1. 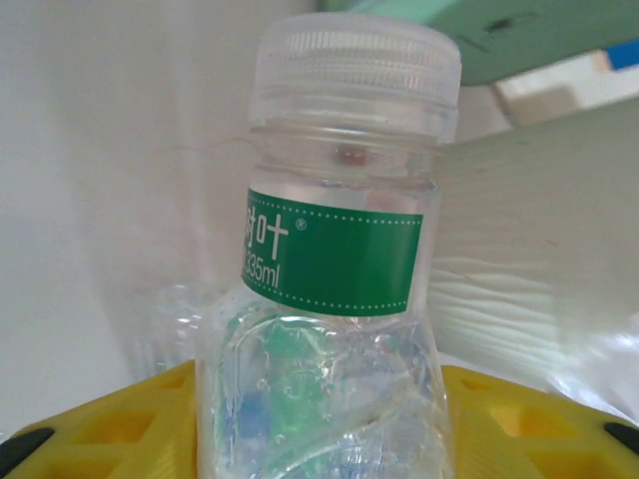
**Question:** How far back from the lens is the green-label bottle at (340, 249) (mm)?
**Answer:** about 77 mm

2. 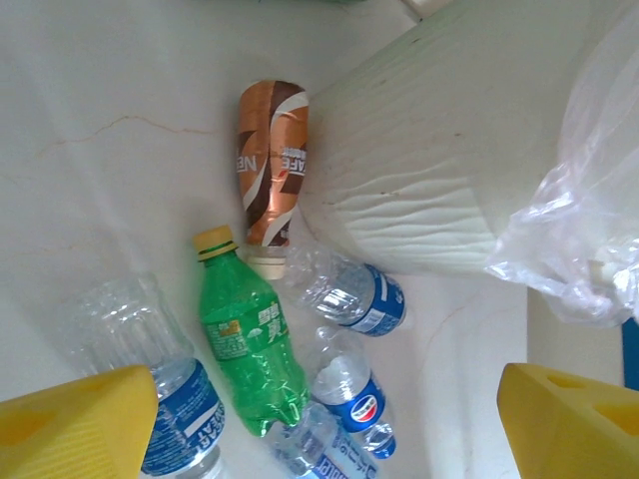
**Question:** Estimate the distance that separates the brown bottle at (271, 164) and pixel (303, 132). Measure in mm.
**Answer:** about 42 mm

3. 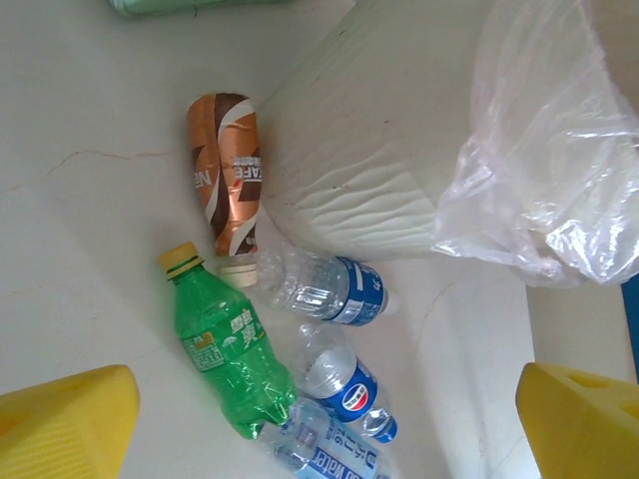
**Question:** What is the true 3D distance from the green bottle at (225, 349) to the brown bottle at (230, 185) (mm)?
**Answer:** about 131 mm

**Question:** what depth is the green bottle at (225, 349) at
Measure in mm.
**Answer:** about 290 mm

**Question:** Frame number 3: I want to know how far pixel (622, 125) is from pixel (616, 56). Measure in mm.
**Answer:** about 27 mm

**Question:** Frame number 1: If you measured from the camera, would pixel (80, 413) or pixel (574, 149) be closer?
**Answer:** pixel (80, 413)

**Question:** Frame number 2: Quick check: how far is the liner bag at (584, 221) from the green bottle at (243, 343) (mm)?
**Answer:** about 221 mm

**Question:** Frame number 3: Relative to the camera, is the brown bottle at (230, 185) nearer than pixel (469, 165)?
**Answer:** nope

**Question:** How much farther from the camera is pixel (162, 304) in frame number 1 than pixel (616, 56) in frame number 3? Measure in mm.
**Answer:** 129 mm

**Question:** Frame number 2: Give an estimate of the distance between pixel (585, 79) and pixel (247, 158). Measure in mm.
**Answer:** about 228 mm

